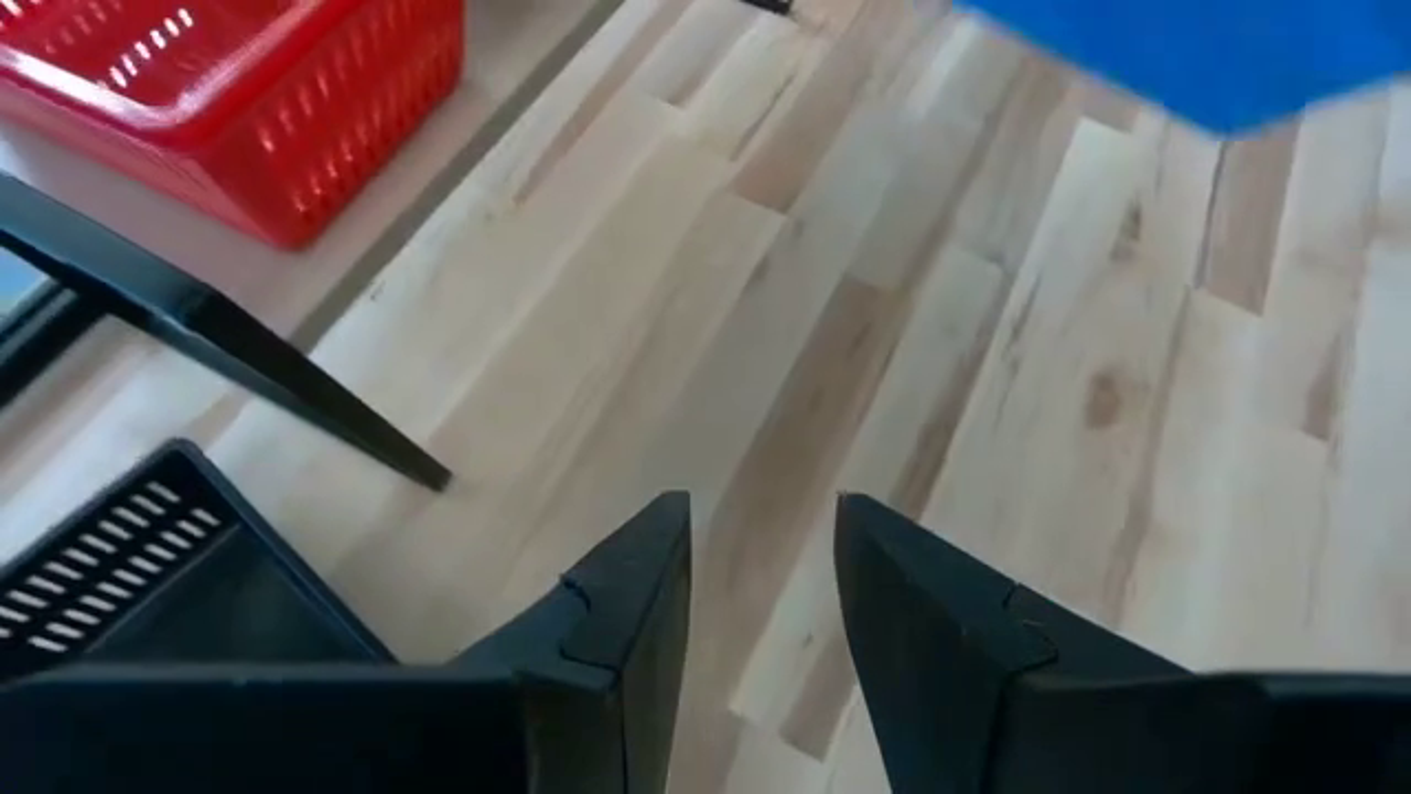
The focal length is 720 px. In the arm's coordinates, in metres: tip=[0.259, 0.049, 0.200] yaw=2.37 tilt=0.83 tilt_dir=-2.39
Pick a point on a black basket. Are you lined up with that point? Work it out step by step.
Black basket: pixel (164, 581)
Going straight down, the gripper lands at: (709, 684)
Error right in the picture ≈ -0.236 m
Error up in the picture ≈ 0.038 m
Picture right, in the arm's axes = (cos(yaw), sin(yaw)) = (cos(2.37), sin(2.37)) = (-0.717, 0.697)
Picture up, in the arm's axes = (-sin(yaw), cos(yaw)) = (-0.697, -0.717)
Move = error right * picture right + error up * picture up = -0.236 * (-0.717, 0.697) + 0.038 * (-0.697, -0.717) = (0.143, -0.192) m
New position = tip + move = (0.259, 0.049) + (0.143, -0.192) = (0.402, -0.143) m
Length of the move = sqrt(0.143^2 + (-0.192)^2) = 0.239 m
Lined up (within 0.02 m)? 0.239 >= 0.02, so no
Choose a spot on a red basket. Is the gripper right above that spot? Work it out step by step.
Red basket: pixel (248, 100)
Going straight down, the gripper lands at: (709, 684)
Error right in the picture ≈ -0.113 m
Error up in the picture ≈ 0.099 m
Picture right, in the arm's axes = (cos(yaw), sin(yaw)) = (cos(2.37), sin(2.37)) = (-0.717, 0.697)
Picture up, in the arm's axes = (-sin(yaw), cos(yaw)) = (-0.697, -0.717)
Move = error right * picture right + error up * picture up = -0.113 * (-0.717, 0.697) + 0.099 * (-0.697, -0.717) = (0.012, -0.150) m
New position = tip + move = (0.259, 0.049) + (0.012, -0.150) = (0.271, -0.101) m
Length of the move = sqrt(0.012^2 + (-0.150)^2) = 0.150 m
Lined up (within 0.02 m)? 0.150 >= 0.02, so no
